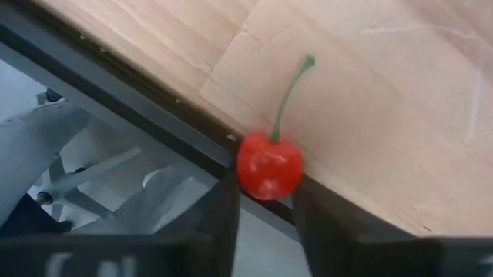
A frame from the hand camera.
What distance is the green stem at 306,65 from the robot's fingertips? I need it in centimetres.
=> 5.0
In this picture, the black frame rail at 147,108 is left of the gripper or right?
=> left
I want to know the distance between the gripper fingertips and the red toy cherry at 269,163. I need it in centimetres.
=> 1.8
